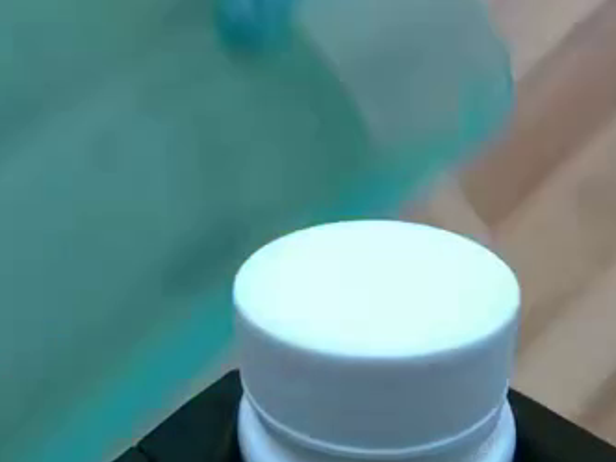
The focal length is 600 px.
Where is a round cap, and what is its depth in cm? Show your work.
Pixel: (377, 299)
Edges: (238, 339), (514, 339)
Apparent size = 514 - 238 = 276 px
Real size: about 3.3 cm
Distance from the camera = focal length * real size / apparent size = 600 * 3.3 / 276 = 7.2 cm
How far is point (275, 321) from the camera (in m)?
0.07
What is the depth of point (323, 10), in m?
0.23
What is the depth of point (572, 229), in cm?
27.7
